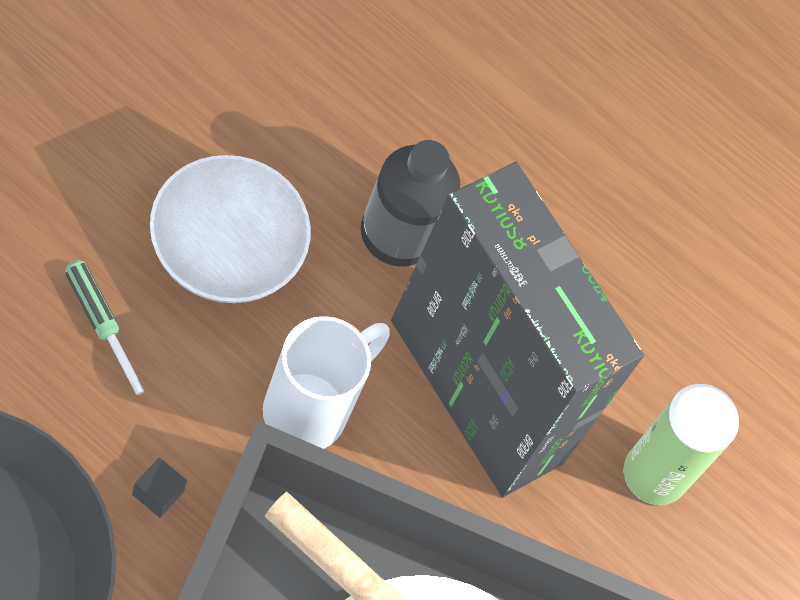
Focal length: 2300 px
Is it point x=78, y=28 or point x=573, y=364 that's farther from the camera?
Point x=78, y=28 is more distant.
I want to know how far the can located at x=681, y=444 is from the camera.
That's 1.68 metres.
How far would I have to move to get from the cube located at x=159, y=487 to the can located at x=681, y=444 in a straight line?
roughly 0.38 metres
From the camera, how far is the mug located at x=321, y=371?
It's 1.77 metres away.
